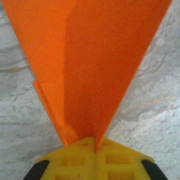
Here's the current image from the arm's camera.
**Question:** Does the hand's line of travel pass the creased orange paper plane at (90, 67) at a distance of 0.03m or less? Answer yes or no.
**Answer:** no

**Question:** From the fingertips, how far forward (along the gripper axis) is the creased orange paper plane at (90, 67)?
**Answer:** about 2.1cm

